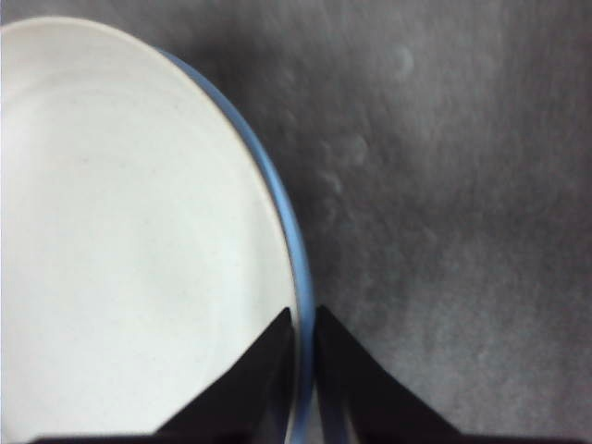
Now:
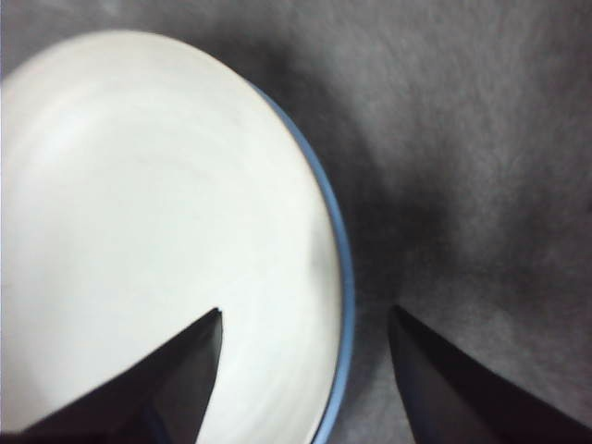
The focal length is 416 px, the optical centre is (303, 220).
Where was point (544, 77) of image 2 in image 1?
[256, 56]
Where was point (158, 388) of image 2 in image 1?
on the gripper
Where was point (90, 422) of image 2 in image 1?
on the gripper
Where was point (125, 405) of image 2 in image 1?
on the gripper
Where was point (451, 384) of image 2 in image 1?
on the gripper
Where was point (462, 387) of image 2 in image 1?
on the gripper
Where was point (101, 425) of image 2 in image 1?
on the gripper
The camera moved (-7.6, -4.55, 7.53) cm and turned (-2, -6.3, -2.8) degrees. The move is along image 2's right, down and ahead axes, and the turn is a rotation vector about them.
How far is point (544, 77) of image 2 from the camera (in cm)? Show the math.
Match in image 1: (256, 56)
Lens distortion: small
Without the rotation = (256, 56) rotated by (2, 6.3, 2.8) degrees = (310, 39)
Parallax in x = 310 - 544 = -234 px
Pixels from centre = 310 - 303 = 7 px
Depth = (focal length * move right - pixels from centre * move ahead) / parallax = (416 * (-7.6) - 7 * 7.53) / (-234) = (-3161.6 - 52.71) / (-234) = -3214.31 / (-234) = 13.7 cm
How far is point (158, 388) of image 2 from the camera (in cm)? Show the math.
Match in image 1: it moves with the camera, so can't triangulate
Depth: about 8.1 cm
